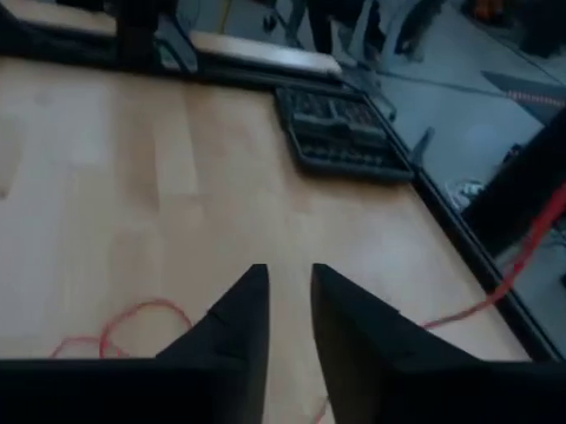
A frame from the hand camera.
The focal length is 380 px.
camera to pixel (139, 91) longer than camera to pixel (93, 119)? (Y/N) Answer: Y.
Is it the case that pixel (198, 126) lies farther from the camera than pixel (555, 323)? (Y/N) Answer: N.
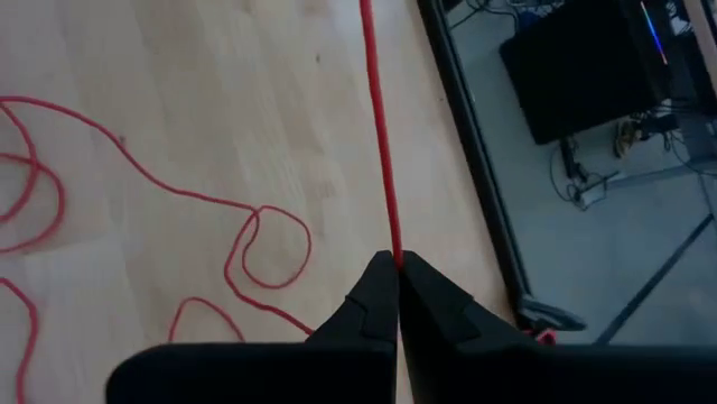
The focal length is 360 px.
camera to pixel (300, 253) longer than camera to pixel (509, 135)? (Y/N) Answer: N.
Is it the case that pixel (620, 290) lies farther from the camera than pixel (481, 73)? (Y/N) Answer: Y.
